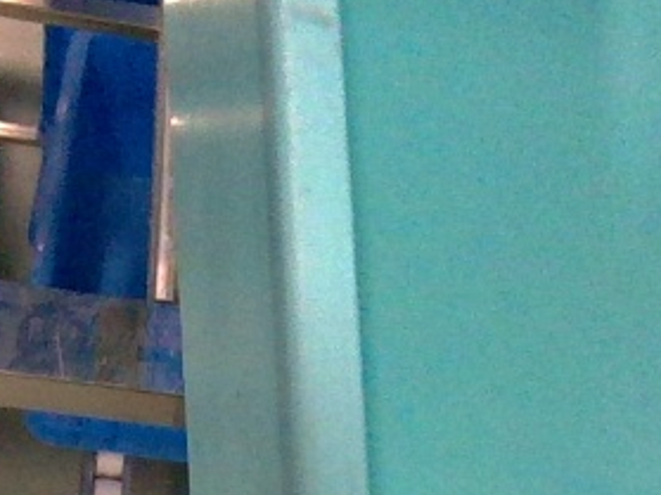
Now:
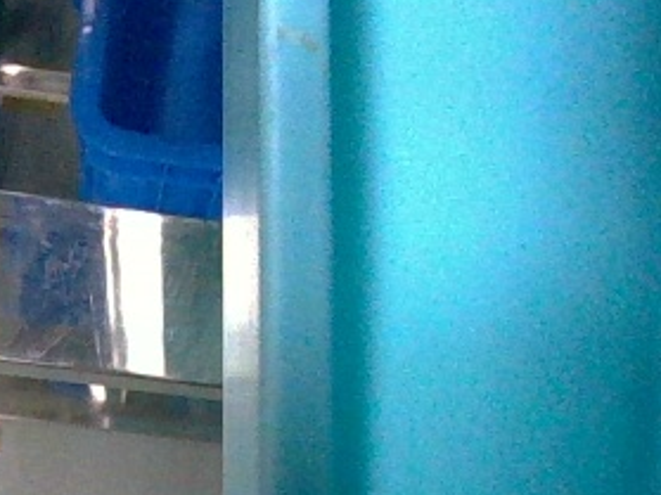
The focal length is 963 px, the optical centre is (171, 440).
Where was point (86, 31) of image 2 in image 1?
[41, 255]
